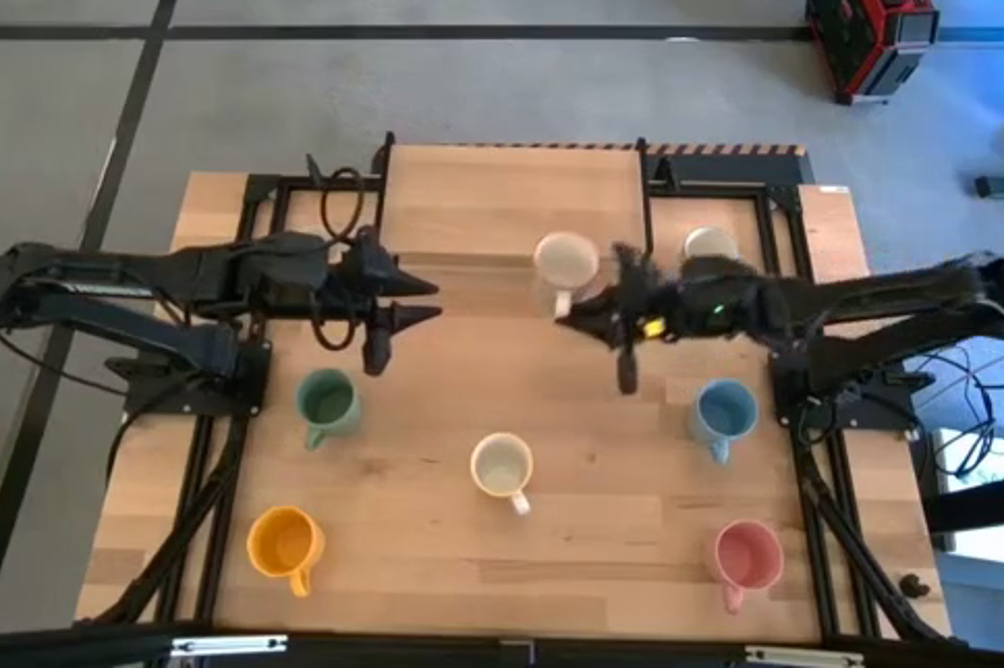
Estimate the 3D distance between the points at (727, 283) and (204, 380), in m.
0.702
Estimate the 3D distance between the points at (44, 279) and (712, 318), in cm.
70.3
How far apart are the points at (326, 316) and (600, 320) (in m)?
0.317
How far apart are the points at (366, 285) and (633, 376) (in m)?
0.311
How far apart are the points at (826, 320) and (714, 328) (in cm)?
12.1
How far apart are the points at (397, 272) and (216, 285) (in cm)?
20.0
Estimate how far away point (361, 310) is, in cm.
75.1
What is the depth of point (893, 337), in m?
0.832
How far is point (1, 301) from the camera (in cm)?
69.3
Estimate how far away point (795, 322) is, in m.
0.726
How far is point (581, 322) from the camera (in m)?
0.798
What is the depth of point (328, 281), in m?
0.737
